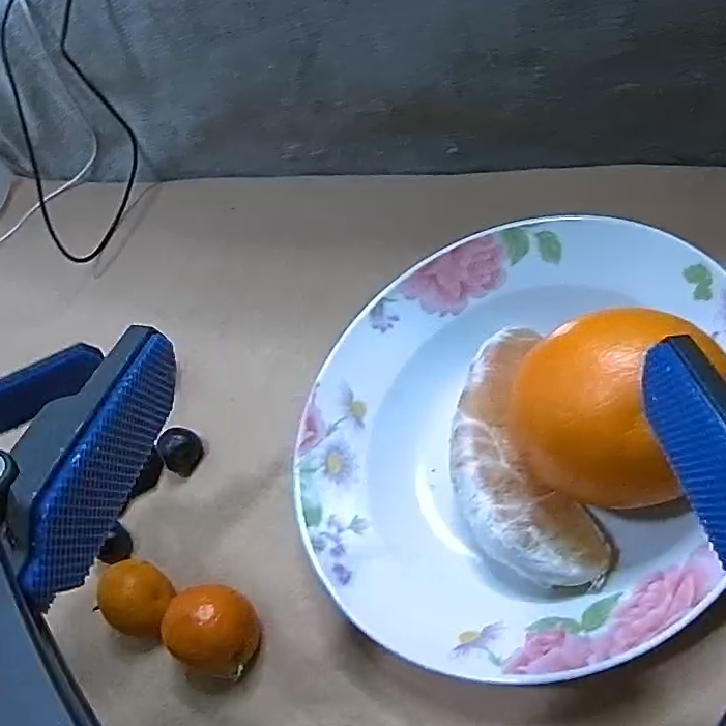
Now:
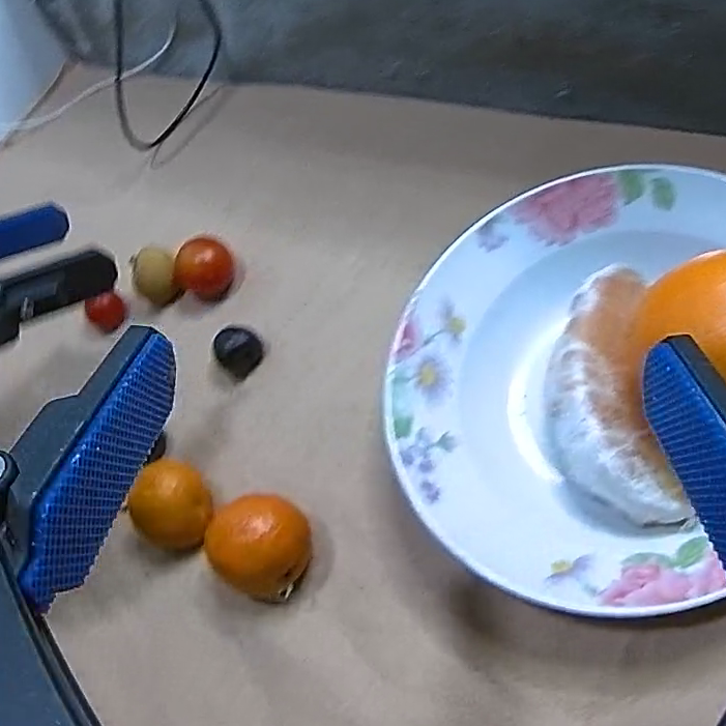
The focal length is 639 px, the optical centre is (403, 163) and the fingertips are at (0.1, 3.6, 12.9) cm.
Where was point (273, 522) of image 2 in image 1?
[223, 607]
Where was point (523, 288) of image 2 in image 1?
[420, 364]
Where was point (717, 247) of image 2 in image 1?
[596, 302]
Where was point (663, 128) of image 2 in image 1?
[556, 168]
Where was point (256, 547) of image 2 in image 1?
[211, 630]
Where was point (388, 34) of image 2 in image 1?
[275, 122]
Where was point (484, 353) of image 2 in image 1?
[387, 434]
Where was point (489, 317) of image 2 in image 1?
[389, 398]
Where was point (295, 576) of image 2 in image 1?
[246, 656]
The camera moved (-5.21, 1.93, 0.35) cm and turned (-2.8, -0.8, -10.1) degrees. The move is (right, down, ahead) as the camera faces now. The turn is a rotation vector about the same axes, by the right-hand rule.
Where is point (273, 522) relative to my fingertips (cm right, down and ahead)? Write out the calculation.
Same point in image 1: (223, 607)
Lens distortion: too large to triangulate
Estimated depth ≈ 19.1 cm
Right of the camera ≈ -4.5 cm
Down from the camera ≈ 12.3 cm
Offset = (right, down, depth) - fingertips = (-4.5, 12.3, 19.1) - (0.1, 3.6, 12.9) = (-4.6, 8.7, 6.2) cm
Would closing now pinch that exact spot? no
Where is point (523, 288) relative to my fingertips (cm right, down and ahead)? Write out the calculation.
Same point in image 1: (420, 364)
Lens distortion: small
Without the rotation = (420, 364) rotated by (2.8, 0.8, 10.1) degrees = (396, 331)
Disparity in x = 396 - 523 = -127 px
Pixels from centre = 396 - 403 = -7 px
Depth = (focal length * move right - pixels from centre * move ahead) / disparity = (639 * (-5.21) - (-7) * 0.35) / (-127) = (-3329.19 - (-2.45)) / (-127) = -3326.74 / (-127) = 26.2 cm
Right of the camera = (x - centre x) * depth / focal length = (523 - 403) * 26.2 / 639 = 4.9 cm
Down from the camera = (y - centre y) * depth / focal length = (288 - 163) * 26.2 / 639 = 5.1 cm
Offset = (right, down, depth) - fingertips = (4.9, 5.1, 26.2) - (0.1, 3.6, 12.9) = (4.8, 1.5, 13.3) cm
Would closing now pinch that exact spot? no
